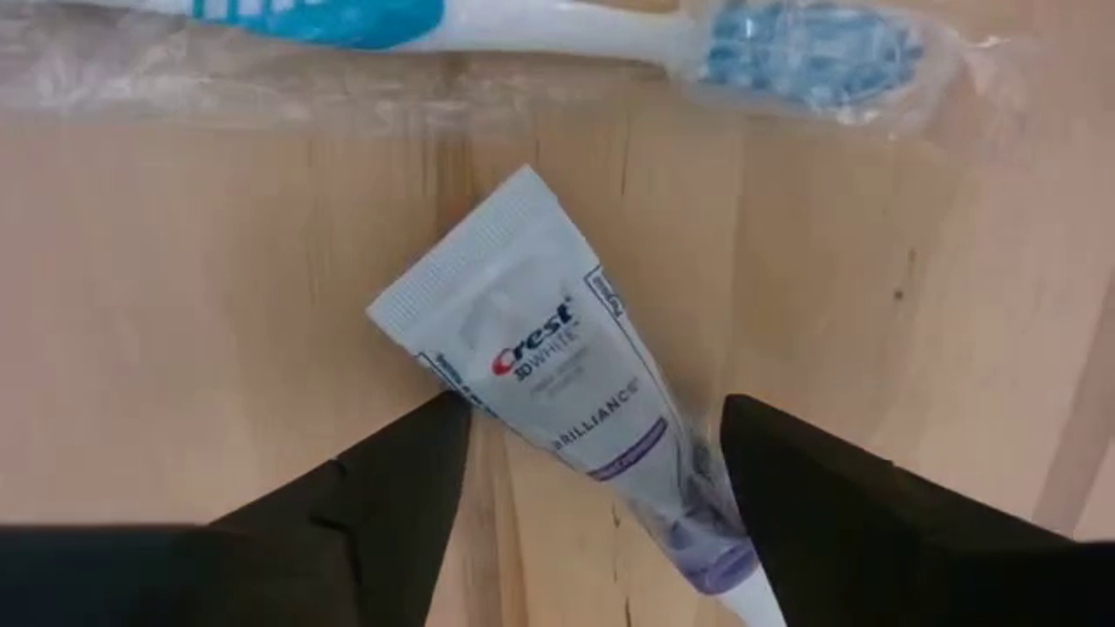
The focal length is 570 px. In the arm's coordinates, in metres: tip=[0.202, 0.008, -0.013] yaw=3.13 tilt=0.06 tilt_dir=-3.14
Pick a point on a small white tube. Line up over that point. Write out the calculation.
Small white tube: at (561, 410)
Where the gripper would land: (607, 412)
Gap right in the image ≈ -0.010 m
Gap up in the image ≈ 0.009 m
Image right, in the arm's axes = (cos(yaw), sin(yaw)) = (cos(3.13), sin(3.13)) = (-1.000, 0.012)
Image up, in the arm's axes = (-sin(yaw), cos(yaw)) = (-0.012, -1.000)
Move = gap right × image right + gap up × image up = -0.010 × (-1.000, 0.012) + 0.009 × (-0.012, -1.000) = (0.010, -0.009) m
Goal = tip + move = (0.202, 0.008) + (0.010, -0.009) = (0.212, -0.001) m
Length of the move = √(0.010² + (-0.009)²) = 0.013 m
Lined up to begin with (within 0.02 m)? 0.013 < 0.02, so yes
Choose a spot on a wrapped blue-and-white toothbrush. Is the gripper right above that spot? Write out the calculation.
Wrapped blue-and-white toothbrush: at (521, 26)
Where the gripper would land: (607, 412)
Gap right in the image ≈ -0.015 m
Gap up in the image ≈ 0.066 m
Image right, in the arm's axes = (cos(yaw), sin(yaw)) = (cos(3.13), sin(3.13)) = (-1.000, 0.012)
Image up, in the arm's axes = (-sin(yaw), cos(yaw)) = (-0.012, -1.000)
Move = gap right × image right + gap up × image up = -0.015 × (-1.000, 0.012) + 0.066 × (-0.012, -1.000) = (0.014, -0.066) m
Goal = tip + move = (0.202, 0.008) + (0.014, -0.066) = (0.216, -0.058) m
Length of the move = √(0.014² + (-0.066)²) = 0.067 m
Lined up (within 0.02 m)? 0.067 ≥ 0.02, so no
